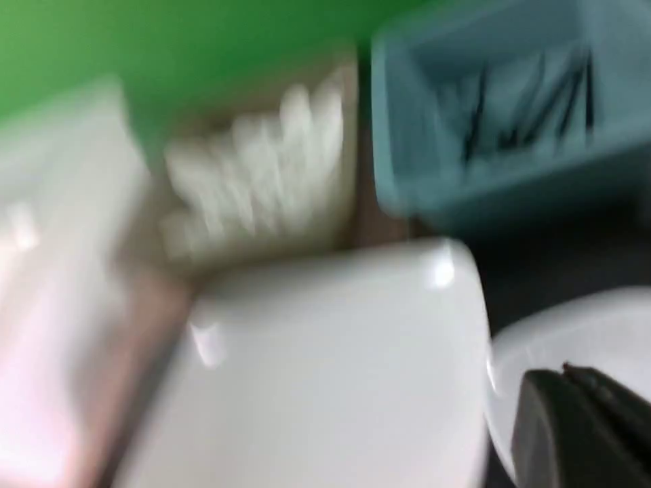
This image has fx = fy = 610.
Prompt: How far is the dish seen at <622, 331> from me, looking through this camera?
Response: Roughly 33.8 centimetres

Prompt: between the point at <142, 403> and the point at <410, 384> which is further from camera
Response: The point at <142, 403>

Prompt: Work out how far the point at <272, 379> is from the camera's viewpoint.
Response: Roughly 41.4 centimetres

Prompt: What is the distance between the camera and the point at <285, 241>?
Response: Roughly 47.8 centimetres

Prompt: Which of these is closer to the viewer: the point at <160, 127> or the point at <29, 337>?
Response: The point at <29, 337>

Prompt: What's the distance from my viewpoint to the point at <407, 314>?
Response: Roughly 40.2 centimetres

